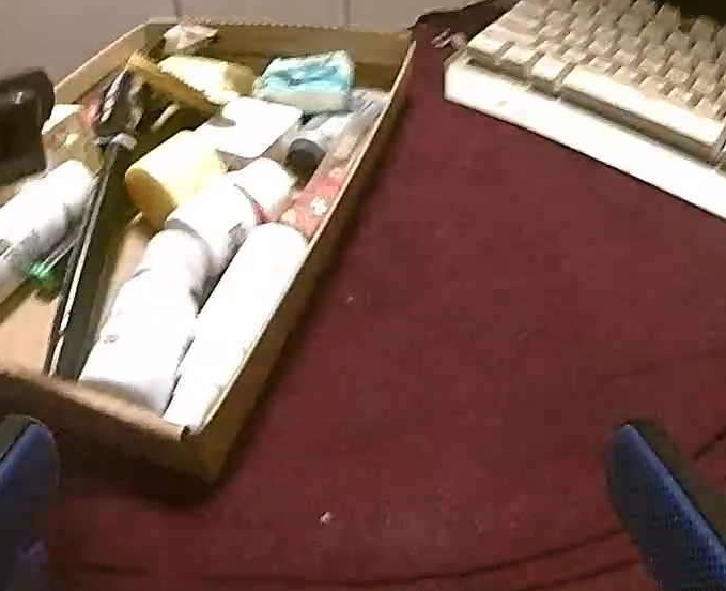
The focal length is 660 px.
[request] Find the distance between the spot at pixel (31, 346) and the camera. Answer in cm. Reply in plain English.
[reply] Measured from the camera, the spot at pixel (31, 346) is 26.5cm away.
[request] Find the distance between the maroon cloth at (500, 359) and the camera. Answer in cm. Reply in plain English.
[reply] Measured from the camera, the maroon cloth at (500, 359) is 26.5cm away.
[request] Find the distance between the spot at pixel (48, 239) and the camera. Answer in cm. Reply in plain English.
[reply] Measured from the camera, the spot at pixel (48, 239) is 28.4cm away.
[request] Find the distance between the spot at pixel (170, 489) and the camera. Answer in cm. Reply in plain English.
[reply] Measured from the camera, the spot at pixel (170, 489) is 22.5cm away.
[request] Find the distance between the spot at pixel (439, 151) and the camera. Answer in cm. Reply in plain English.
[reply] Measured from the camera, the spot at pixel (439, 151) is 37.4cm away.
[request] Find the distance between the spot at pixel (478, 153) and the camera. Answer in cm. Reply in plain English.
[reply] Measured from the camera, the spot at pixel (478, 153) is 36.9cm away.
